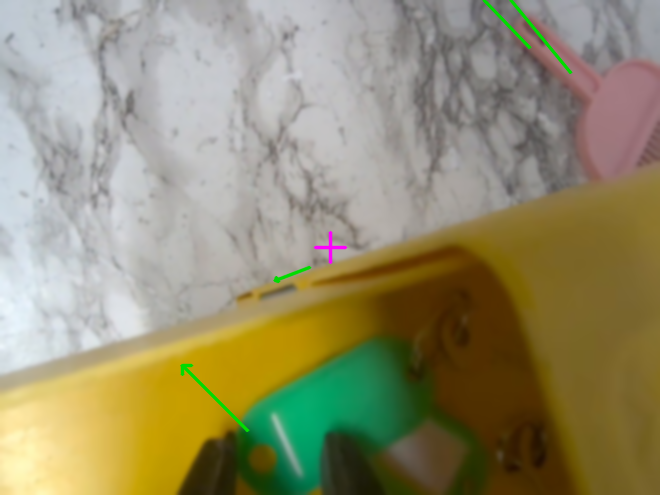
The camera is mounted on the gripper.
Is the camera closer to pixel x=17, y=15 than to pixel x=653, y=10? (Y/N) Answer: Y
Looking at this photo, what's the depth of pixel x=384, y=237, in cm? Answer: 29.1 centimeters
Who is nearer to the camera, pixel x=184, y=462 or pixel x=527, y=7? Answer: pixel x=184, y=462
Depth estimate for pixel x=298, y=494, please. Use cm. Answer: 8.9 centimeters
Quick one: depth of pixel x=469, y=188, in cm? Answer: 31.9 centimeters
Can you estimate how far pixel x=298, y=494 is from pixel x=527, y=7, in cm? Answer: 38.4 centimeters
